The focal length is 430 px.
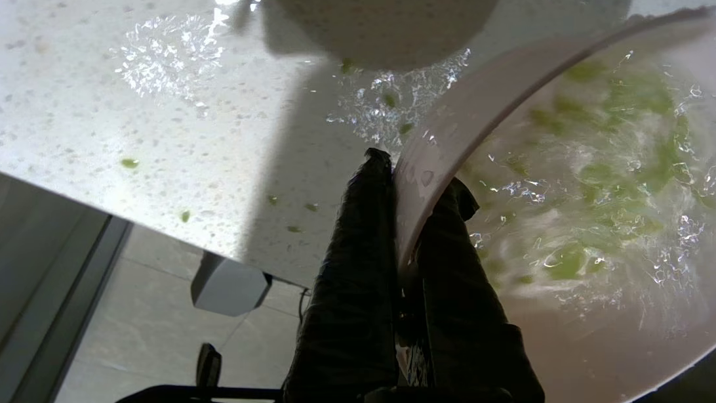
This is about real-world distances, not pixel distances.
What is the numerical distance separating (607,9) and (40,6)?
28.1 cm

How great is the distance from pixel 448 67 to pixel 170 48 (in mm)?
143

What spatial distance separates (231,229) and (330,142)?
0.278 feet

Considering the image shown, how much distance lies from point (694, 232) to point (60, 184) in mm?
289

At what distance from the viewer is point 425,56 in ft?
0.758

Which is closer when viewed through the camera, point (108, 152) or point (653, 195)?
point (653, 195)

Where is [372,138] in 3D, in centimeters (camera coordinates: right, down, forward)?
(0.9, -3.7, 25.2)

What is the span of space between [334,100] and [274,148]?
0.044m

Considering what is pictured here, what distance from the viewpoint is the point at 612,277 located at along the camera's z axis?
0.524 feet

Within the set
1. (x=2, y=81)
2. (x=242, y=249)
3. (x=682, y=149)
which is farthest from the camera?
(x=242, y=249)

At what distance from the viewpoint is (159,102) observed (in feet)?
0.708

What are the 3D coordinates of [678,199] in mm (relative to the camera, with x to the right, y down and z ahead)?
(111, -1, 148)

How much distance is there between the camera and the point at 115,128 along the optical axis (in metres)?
0.219

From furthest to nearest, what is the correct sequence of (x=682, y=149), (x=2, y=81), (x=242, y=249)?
(x=242, y=249)
(x=2, y=81)
(x=682, y=149)

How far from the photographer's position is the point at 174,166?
23.7cm

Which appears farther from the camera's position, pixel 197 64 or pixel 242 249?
pixel 242 249

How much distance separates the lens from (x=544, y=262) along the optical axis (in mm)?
163

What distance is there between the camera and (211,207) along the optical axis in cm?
25.7

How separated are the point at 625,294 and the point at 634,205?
34mm

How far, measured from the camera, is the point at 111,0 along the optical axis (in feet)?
0.611

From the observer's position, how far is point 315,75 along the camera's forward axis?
22.5 cm

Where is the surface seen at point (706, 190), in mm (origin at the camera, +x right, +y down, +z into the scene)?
(117, -4, 143)

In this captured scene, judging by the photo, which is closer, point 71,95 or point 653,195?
point 653,195
